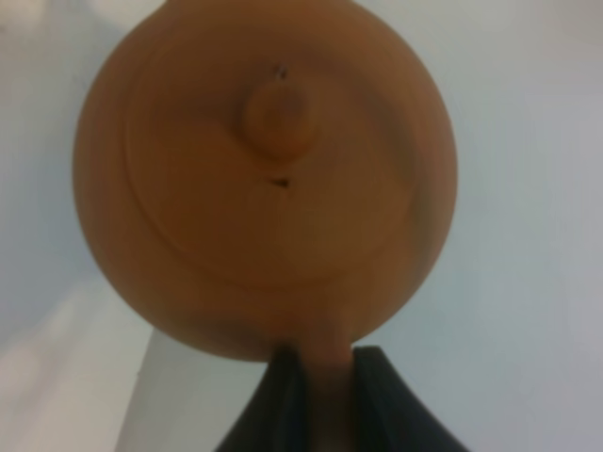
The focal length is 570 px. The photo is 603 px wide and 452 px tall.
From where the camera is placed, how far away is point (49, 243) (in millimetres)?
265

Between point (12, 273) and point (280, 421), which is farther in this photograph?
point (12, 273)

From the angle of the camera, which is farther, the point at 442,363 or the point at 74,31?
the point at 442,363

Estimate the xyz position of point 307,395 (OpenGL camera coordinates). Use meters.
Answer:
(0.001, -0.031, -0.106)

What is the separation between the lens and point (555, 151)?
1.190 feet

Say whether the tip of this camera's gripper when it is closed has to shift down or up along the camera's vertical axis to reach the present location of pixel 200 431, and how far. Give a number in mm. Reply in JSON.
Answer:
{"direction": "down", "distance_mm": 100}

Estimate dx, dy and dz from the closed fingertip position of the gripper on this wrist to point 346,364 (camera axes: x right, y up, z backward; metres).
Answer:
(0.006, 0.004, 0.011)

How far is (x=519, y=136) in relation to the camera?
1.169 feet

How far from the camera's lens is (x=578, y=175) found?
1.209ft

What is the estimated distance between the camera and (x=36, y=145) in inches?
9.57

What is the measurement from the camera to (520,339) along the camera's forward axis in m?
0.39

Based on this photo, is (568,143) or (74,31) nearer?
(74,31)

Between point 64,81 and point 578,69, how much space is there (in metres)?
0.30

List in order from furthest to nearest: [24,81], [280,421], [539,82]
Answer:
[539,82]
[24,81]
[280,421]

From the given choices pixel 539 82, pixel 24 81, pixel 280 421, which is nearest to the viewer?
pixel 280 421

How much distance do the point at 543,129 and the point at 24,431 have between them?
1.097 ft

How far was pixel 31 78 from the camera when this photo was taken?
9.05 inches

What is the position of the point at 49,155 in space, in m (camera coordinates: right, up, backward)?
(-0.110, 0.031, -0.251)

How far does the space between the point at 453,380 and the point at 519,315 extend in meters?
0.06

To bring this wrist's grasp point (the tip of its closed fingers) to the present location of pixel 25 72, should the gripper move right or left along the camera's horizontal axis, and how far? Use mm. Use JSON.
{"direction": "left", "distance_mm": 111}

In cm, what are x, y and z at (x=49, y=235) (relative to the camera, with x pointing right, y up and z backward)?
(-11.6, -0.4, -26.4)

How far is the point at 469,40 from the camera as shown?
34.5 cm

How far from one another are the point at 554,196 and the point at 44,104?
297mm

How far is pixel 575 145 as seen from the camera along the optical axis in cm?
36.5

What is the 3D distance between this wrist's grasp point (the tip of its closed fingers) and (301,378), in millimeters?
18

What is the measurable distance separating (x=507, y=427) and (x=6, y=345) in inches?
12.49
